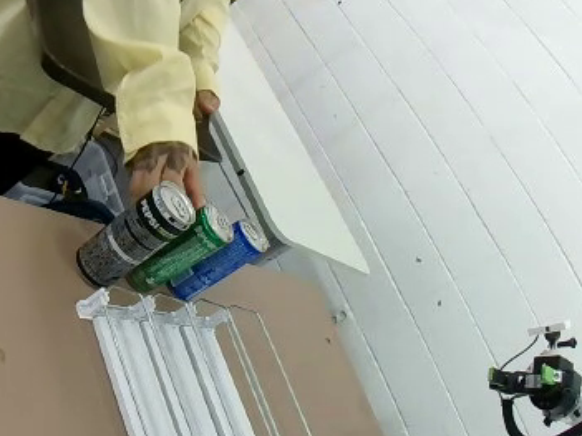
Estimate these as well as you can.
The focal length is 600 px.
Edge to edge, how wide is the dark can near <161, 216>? 5.2 centimetres
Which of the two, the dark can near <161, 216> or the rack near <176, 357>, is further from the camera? the rack
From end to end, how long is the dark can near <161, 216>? 14.3 centimetres
